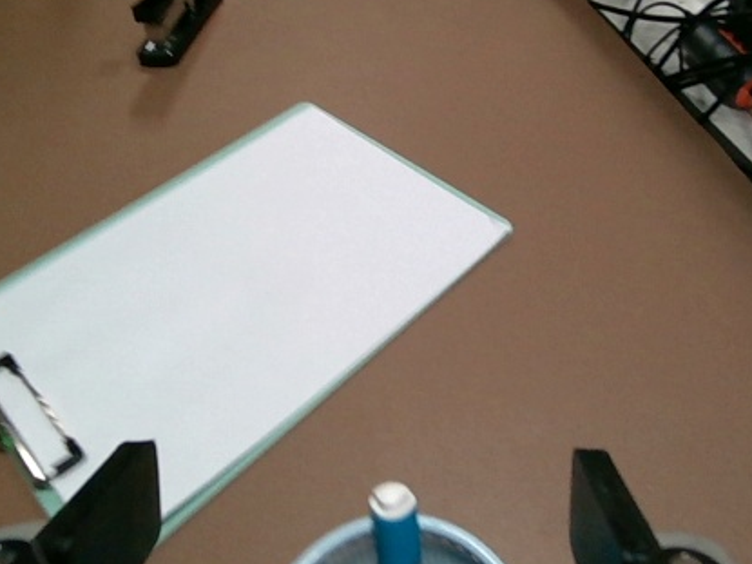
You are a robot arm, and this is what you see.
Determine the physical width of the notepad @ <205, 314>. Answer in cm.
Approximately 30 cm.
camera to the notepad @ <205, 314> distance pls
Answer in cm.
43 cm from the camera.
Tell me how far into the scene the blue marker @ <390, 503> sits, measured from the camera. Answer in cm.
I'd say 22 cm.
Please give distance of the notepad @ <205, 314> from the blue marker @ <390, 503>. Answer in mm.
242 mm
